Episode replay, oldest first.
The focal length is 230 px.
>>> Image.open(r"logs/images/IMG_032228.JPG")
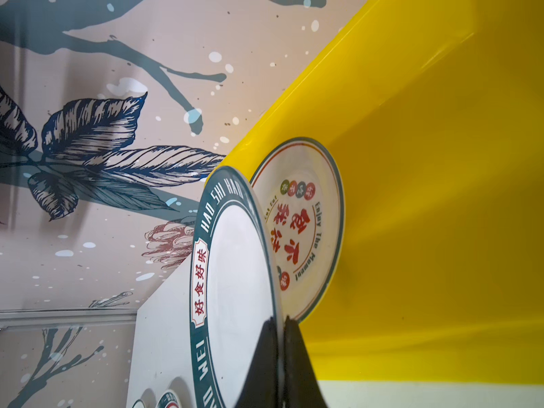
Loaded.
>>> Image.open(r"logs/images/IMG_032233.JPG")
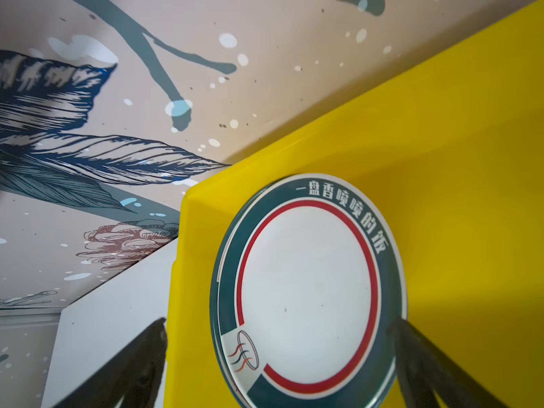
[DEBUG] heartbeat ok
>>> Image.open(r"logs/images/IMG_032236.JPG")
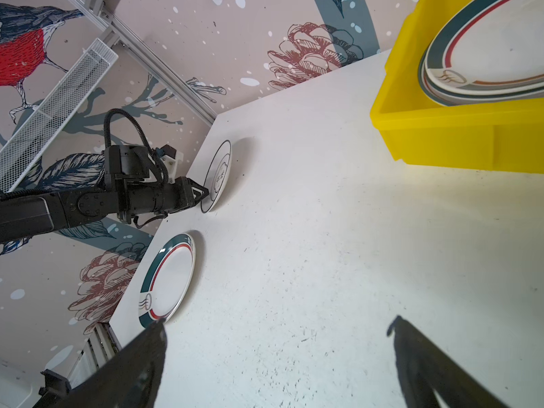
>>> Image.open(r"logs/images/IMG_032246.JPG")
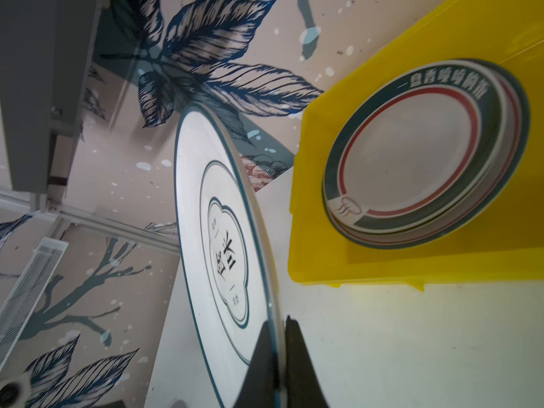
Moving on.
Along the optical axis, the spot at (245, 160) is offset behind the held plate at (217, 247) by 360 millimetres.
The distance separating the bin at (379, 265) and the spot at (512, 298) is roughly 115 millimetres.
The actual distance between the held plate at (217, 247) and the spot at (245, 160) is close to 381 millimetres.
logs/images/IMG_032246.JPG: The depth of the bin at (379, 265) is 180 millimetres.
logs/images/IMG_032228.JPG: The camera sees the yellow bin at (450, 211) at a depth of 187 millimetres.
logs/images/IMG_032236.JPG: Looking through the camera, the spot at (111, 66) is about 612 millimetres away.
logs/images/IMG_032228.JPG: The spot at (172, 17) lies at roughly 247 millimetres from the camera.
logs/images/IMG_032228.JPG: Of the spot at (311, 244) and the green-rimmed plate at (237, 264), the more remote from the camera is the spot at (311, 244).
